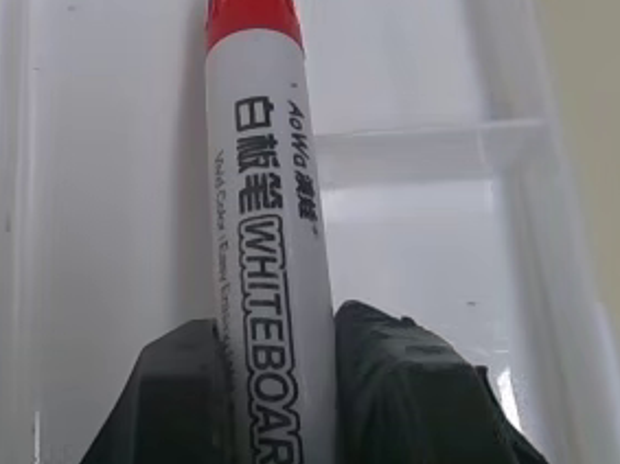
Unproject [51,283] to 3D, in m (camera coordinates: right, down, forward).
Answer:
(-0.041, 0.008, 0.134)

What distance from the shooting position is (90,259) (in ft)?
0.443

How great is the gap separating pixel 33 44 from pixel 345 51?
54mm

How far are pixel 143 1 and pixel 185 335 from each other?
8.2cm

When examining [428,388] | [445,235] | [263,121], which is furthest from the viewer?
[445,235]

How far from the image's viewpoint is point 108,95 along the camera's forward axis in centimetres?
14.6

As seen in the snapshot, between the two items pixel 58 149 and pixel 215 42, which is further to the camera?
pixel 58 149

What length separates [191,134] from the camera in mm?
144

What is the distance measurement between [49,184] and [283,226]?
0.059 m

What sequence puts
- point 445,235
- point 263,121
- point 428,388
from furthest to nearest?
1. point 445,235
2. point 263,121
3. point 428,388

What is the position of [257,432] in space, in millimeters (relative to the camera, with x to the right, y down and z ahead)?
(-5, 20, 84)

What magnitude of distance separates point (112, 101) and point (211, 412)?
0.085 metres

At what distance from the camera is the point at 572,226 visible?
13.6 centimetres

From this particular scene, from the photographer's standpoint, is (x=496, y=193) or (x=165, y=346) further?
(x=496, y=193)

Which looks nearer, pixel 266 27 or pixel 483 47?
pixel 266 27

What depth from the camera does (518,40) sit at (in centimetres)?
14.9

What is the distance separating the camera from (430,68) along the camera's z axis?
15.1 centimetres

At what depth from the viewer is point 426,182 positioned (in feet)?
0.458

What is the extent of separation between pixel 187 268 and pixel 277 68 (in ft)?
0.124

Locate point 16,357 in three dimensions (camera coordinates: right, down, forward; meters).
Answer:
(-0.045, 0.019, 0.128)

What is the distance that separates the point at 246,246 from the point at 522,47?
74mm

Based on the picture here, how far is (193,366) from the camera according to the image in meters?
0.082

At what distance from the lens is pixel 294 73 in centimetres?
11.3
